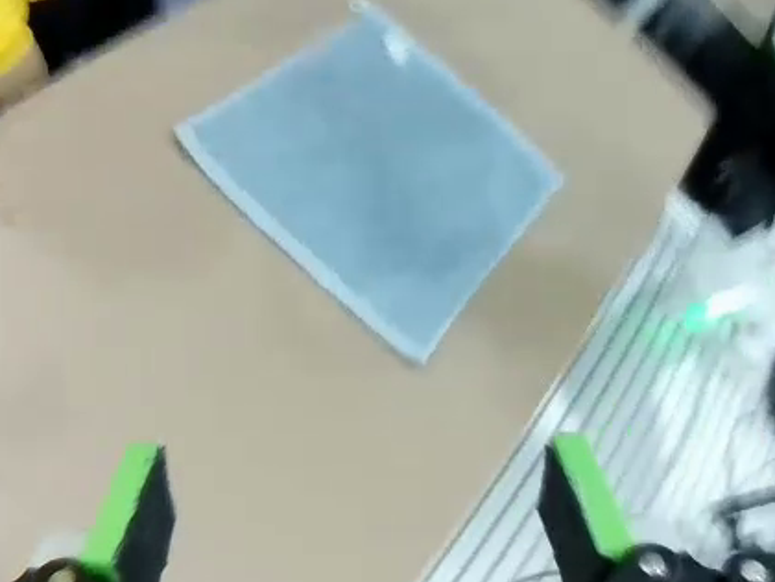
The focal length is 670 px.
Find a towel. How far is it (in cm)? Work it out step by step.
Position in the image: (371, 176)
Opposite edges: (268, 72), (489, 271)
Apparent span = √((489 - 268)² + (271 - 72)²) = 297 px
True span ≈ 32.8 cm
Depth = focal length · true span / apparent span = 670 · 32.8 / 297 = 74.0 cm
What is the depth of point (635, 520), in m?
0.796
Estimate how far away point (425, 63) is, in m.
0.810
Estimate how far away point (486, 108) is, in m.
0.813
